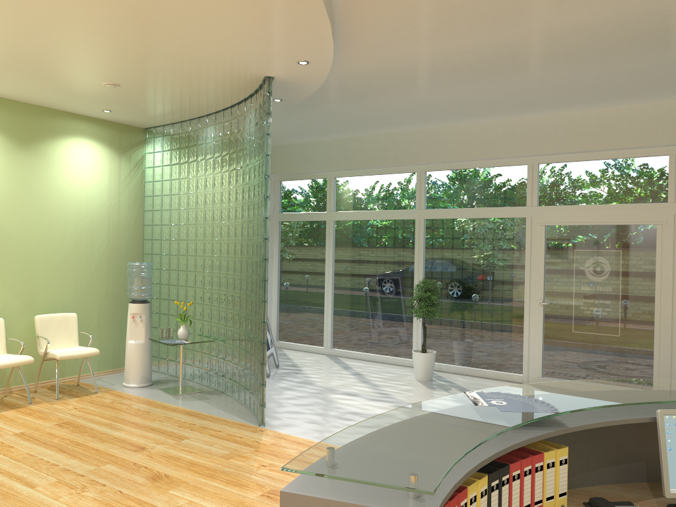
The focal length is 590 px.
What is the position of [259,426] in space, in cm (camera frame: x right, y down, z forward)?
(-75, 166, 560)

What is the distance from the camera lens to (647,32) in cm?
468

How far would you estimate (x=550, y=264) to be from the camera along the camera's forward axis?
7583 millimetres

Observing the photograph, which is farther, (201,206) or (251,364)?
(201,206)

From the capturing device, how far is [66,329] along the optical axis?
7013 millimetres

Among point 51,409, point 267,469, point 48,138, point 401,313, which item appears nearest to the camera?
point 267,469

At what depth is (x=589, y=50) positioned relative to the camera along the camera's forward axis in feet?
16.8

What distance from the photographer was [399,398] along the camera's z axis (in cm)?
681

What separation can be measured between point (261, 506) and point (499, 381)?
4.76 m

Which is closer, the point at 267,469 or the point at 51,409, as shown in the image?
the point at 267,469

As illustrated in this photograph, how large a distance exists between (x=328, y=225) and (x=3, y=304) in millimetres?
4800

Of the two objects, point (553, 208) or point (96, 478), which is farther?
point (553, 208)

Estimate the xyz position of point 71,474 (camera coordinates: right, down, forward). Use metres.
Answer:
(-1.98, 1.64, 4.34)

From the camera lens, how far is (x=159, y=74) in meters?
5.59

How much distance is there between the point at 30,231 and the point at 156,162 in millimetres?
1873

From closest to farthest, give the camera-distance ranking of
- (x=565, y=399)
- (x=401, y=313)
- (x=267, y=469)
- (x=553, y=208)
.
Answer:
(x=565, y=399) → (x=267, y=469) → (x=553, y=208) → (x=401, y=313)

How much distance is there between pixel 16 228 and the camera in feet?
22.2

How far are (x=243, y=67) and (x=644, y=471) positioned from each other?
4.42 meters

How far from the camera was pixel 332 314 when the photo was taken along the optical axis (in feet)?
31.4

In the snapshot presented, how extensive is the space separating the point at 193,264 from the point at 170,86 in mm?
2353

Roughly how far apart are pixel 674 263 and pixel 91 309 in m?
7.14

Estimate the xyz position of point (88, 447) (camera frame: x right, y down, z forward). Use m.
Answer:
(-2.10, 1.63, 4.93)

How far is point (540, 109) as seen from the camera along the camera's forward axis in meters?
7.22
